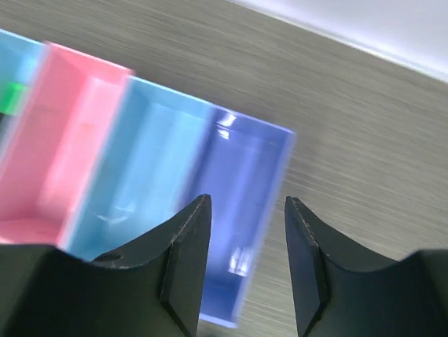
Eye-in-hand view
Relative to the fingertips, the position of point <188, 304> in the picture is lower.
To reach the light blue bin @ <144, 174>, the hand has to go left.
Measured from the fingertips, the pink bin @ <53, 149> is 256 mm away.
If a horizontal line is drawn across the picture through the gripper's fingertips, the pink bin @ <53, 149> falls above it.
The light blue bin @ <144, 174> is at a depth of 320 mm.
